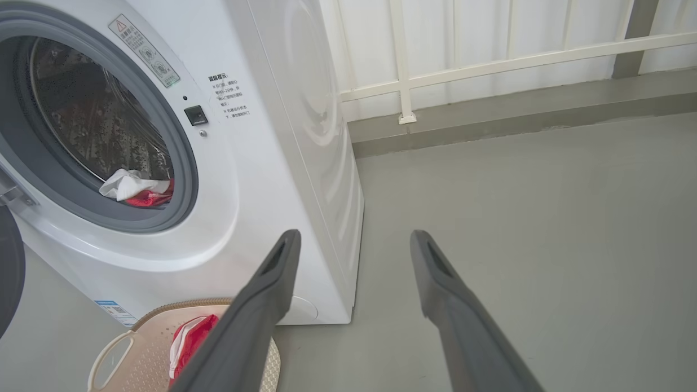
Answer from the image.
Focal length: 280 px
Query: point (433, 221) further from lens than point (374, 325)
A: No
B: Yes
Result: B: Yes
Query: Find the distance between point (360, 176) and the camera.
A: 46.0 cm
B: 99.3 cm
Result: B: 99.3 cm
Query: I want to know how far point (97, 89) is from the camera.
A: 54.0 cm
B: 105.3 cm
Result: A: 54.0 cm
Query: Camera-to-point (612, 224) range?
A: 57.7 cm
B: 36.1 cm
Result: A: 57.7 cm
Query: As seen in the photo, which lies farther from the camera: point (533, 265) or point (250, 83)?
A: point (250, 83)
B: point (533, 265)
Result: B: point (533, 265)
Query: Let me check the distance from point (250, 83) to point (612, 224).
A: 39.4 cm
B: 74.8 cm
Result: B: 74.8 cm
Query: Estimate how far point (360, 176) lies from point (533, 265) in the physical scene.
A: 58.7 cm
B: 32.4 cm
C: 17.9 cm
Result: A: 58.7 cm
